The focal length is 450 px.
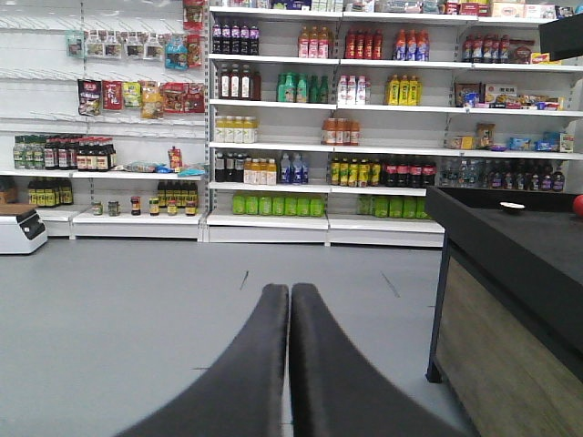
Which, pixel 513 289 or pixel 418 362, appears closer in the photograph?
pixel 513 289

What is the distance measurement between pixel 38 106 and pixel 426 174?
2.83 metres

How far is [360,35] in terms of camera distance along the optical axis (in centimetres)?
304.0

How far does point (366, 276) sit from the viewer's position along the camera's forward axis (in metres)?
2.66

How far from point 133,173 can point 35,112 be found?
89.6cm

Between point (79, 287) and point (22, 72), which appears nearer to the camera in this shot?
point (79, 287)

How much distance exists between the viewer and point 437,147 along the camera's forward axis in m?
3.38

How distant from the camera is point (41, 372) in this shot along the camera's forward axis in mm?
1640

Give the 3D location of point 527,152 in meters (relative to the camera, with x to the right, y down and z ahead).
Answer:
(1.647, -0.365, 3.135)

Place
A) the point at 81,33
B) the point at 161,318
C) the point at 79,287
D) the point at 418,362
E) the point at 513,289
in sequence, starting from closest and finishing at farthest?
1. the point at 513,289
2. the point at 418,362
3. the point at 161,318
4. the point at 79,287
5. the point at 81,33

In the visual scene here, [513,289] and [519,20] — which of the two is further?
[519,20]

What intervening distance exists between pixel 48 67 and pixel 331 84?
78.89 inches

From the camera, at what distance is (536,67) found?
2973mm

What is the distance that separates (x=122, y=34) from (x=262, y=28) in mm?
980

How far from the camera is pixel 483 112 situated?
9.871ft

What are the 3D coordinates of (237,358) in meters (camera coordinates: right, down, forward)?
(-0.009, 0.027, 0.081)

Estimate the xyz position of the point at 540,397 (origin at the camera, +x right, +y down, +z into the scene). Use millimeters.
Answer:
(544, 416, 984)

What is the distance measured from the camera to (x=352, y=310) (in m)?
2.22

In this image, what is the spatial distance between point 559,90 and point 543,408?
2.98 meters

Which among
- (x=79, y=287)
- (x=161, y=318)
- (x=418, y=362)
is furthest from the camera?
(x=79, y=287)

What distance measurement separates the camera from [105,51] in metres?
3.20

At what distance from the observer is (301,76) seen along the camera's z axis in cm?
303.8

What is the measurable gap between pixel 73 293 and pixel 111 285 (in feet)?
0.60
